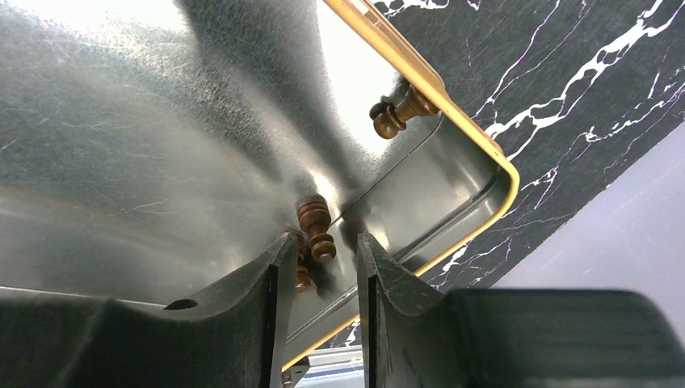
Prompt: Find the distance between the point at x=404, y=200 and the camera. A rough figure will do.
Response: 16 centimeters

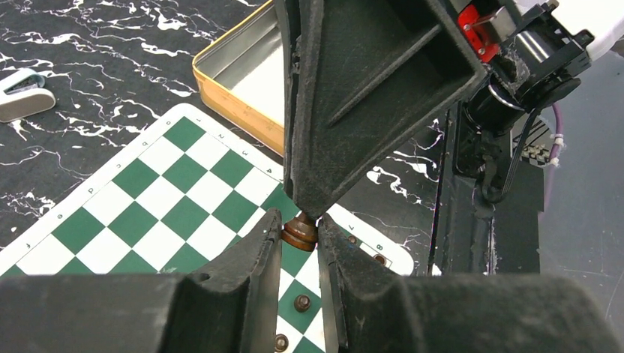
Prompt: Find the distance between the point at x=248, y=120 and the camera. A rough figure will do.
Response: 36 centimeters

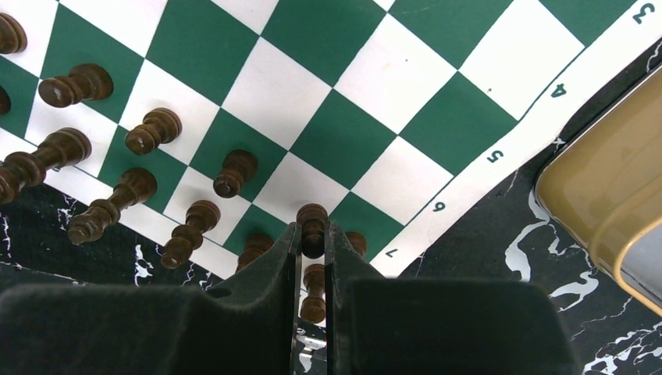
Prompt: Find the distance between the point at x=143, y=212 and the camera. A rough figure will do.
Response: 19 centimeters

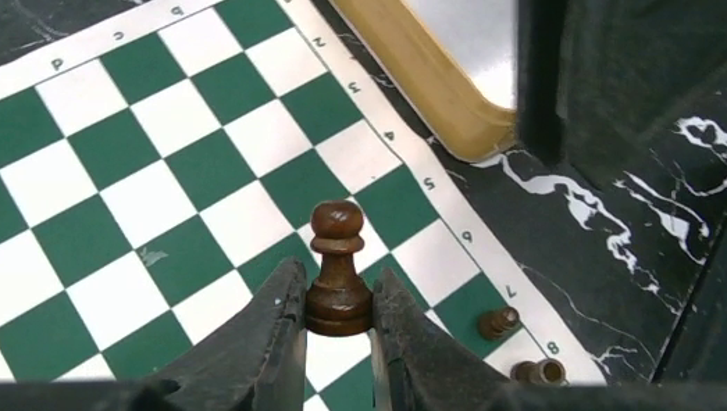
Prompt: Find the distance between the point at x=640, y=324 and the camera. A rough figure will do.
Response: 34 centimeters

